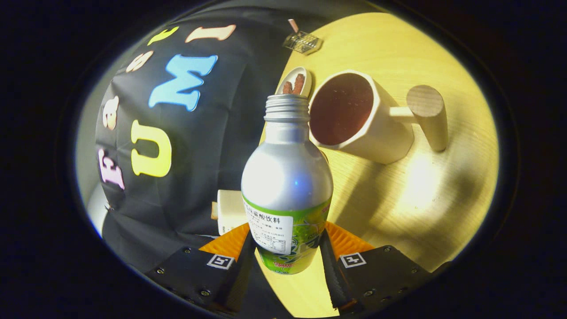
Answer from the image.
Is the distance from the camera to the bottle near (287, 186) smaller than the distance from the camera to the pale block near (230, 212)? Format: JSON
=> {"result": true}
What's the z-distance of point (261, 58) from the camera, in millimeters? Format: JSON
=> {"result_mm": 506}
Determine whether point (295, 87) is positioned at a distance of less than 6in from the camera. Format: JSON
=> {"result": false}
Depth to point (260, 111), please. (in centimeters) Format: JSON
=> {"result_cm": 61.7}
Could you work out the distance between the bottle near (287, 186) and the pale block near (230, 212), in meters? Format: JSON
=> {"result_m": 0.374}
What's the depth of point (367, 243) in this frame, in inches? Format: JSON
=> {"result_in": 3.4}
